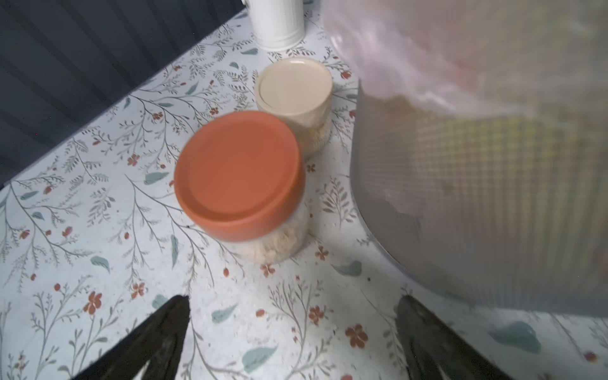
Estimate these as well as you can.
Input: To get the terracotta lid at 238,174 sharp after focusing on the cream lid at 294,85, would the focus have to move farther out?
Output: no
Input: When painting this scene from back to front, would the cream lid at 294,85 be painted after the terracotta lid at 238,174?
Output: no
